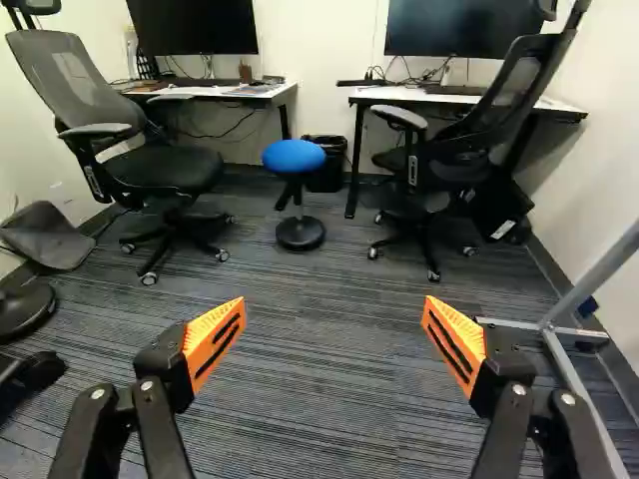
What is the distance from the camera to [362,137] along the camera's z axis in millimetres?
1939

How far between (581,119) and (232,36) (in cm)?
208.8

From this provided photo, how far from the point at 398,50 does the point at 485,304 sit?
153.6 centimetres

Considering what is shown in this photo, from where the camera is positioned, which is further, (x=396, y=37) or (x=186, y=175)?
(x=396, y=37)

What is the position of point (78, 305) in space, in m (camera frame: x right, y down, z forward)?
(-1.266, 0.285, 1.177)

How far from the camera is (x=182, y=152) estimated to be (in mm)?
1275

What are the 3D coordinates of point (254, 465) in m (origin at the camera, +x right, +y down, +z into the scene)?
(-0.232, 0.679, 0.734)

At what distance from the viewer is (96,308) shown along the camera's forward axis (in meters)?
1.164

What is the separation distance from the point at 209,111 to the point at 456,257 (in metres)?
2.246

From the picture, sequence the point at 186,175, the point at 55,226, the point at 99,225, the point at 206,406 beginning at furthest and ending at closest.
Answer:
1. the point at 99,225
2. the point at 55,226
3. the point at 186,175
4. the point at 206,406

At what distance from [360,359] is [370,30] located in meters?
1.954

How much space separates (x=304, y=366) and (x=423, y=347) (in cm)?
52.1

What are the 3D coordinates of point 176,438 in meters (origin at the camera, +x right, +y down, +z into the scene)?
(-0.056, 0.070, 0.086)

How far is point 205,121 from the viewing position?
2.065 m

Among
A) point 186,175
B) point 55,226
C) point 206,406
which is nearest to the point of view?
point 206,406

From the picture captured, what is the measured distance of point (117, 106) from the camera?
43.76 inches

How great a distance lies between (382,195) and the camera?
2.060 meters

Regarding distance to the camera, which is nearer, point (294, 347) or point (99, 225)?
point (294, 347)

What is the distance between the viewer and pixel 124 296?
4.003ft

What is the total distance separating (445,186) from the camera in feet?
3.534

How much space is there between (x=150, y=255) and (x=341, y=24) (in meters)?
1.910

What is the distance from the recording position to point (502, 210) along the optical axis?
157.9 cm
